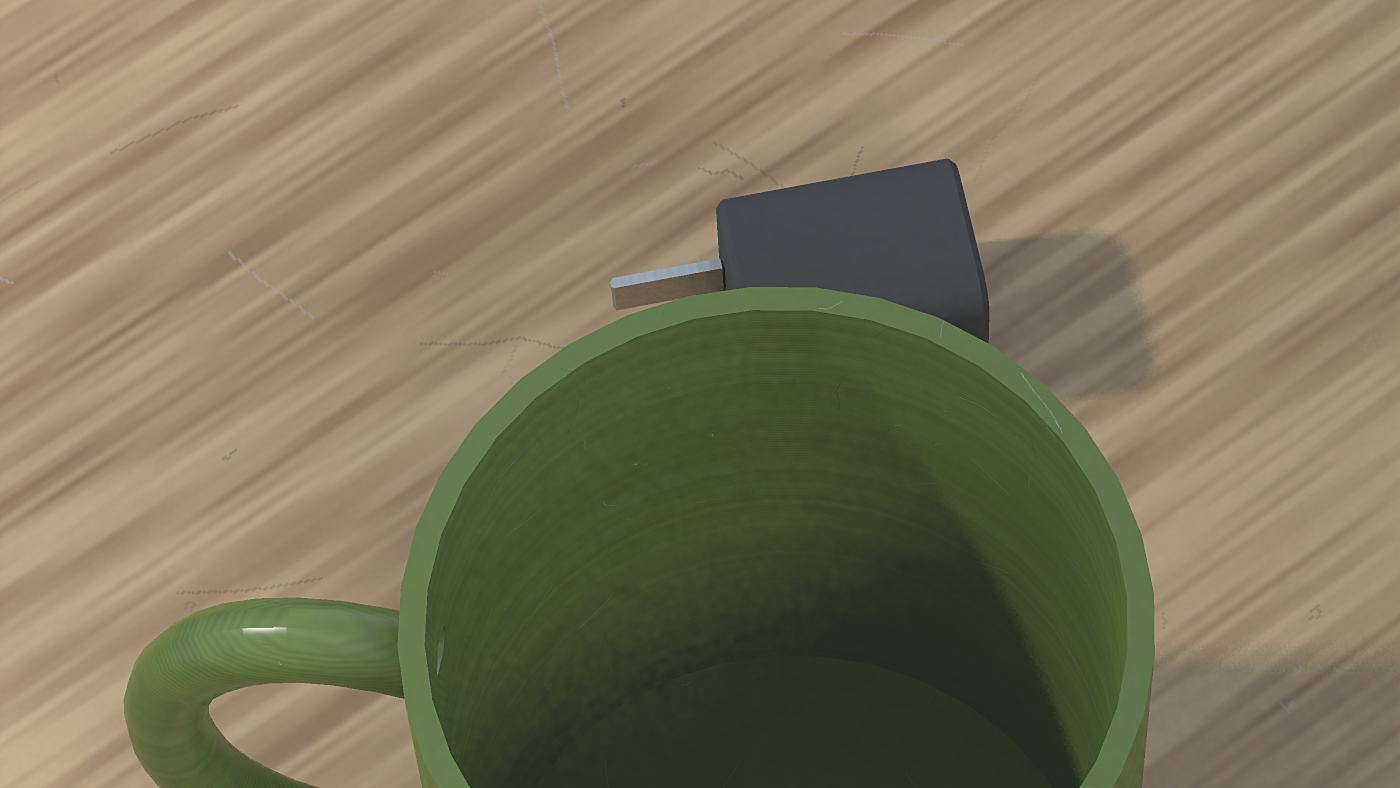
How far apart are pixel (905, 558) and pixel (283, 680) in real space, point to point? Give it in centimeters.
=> Roughly 9 cm.
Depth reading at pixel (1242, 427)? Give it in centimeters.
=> Roughly 72 cm.
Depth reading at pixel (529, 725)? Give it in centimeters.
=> Roughly 68 cm.
